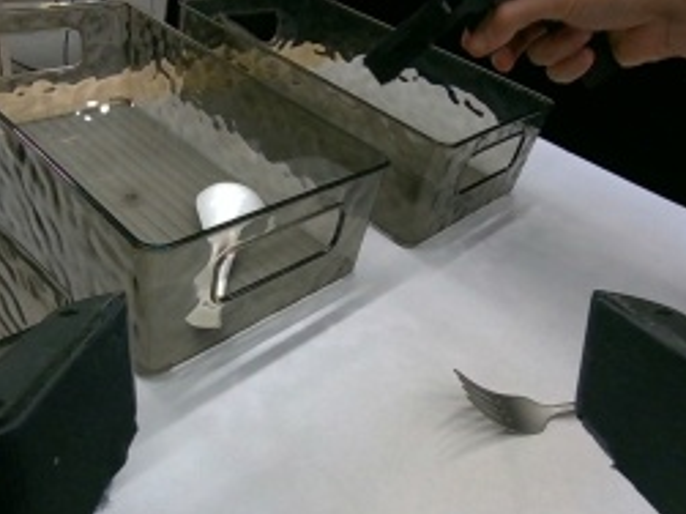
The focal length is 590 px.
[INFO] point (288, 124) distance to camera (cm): 35.6
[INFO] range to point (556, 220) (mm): 470
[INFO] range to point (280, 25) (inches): 21.8
